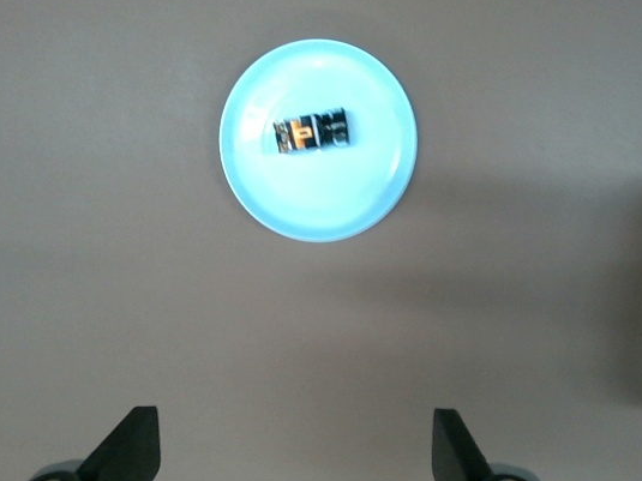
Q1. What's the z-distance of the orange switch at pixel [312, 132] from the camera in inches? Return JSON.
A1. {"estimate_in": 16.6}

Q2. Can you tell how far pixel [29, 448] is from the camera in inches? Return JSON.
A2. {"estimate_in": 20.7}

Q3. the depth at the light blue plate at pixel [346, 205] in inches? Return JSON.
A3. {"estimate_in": 18.2}

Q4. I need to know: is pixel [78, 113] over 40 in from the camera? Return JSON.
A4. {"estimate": false}

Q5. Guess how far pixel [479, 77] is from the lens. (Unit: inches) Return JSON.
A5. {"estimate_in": 17.5}

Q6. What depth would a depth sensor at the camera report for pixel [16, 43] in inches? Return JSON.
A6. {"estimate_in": 17.5}

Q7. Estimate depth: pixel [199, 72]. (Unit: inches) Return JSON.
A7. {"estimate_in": 17.6}

